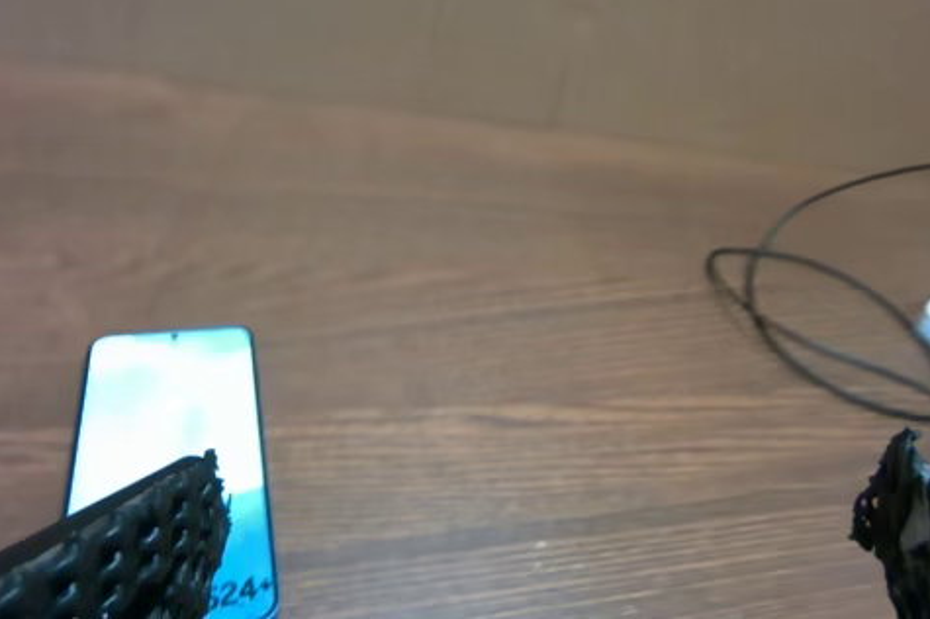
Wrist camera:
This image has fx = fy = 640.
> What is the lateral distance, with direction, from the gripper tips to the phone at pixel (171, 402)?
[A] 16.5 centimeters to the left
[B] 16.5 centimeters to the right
A
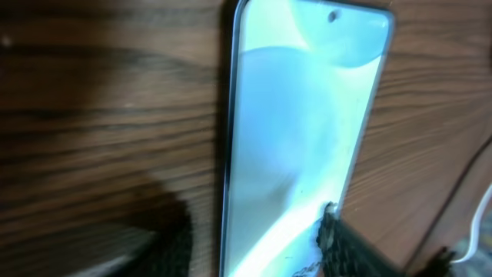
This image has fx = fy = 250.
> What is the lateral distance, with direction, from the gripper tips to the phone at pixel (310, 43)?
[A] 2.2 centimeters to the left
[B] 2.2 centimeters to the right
B
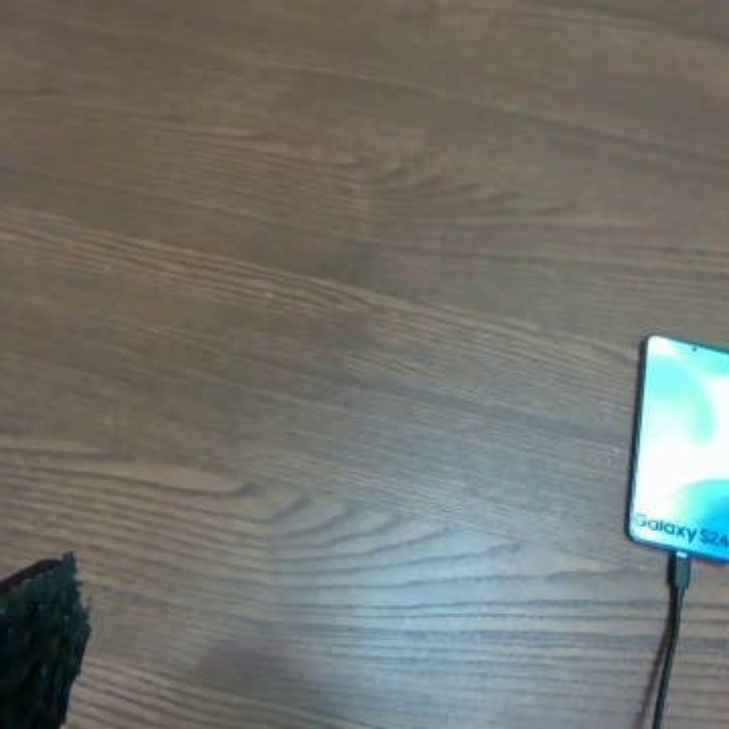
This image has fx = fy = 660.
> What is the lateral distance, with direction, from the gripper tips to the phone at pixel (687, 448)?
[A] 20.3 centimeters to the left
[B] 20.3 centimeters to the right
B
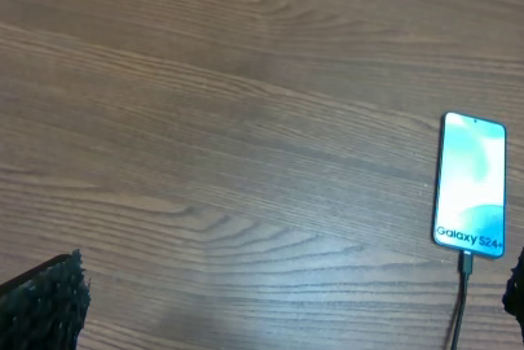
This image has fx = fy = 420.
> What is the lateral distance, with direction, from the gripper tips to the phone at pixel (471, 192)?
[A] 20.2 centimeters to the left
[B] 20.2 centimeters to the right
B
